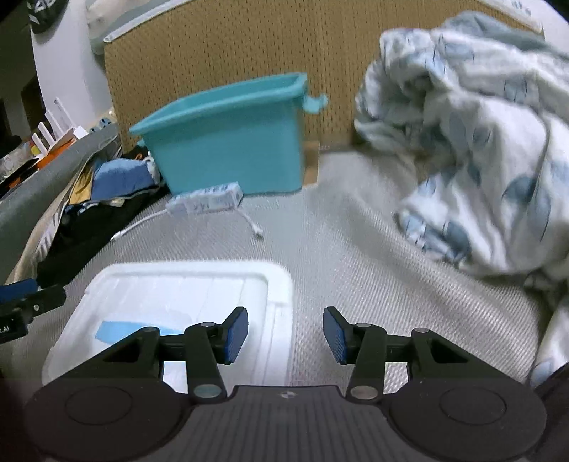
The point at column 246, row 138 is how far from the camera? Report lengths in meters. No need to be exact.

0.32 meters.

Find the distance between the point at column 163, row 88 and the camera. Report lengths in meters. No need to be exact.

0.49 meters.

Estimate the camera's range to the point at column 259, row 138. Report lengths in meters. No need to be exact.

0.32 meters.

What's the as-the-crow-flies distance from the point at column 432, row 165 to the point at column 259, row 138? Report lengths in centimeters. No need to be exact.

24 centimeters.

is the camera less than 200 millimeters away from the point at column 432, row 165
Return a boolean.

False

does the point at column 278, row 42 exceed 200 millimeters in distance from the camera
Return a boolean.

True

